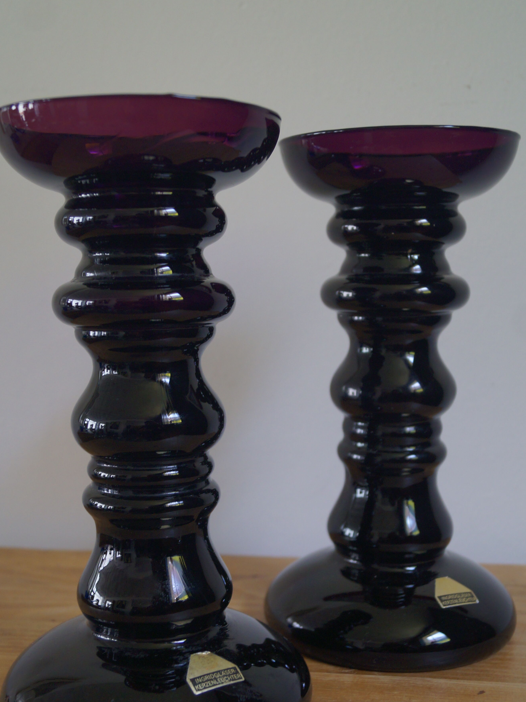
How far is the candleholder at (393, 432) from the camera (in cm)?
45.8
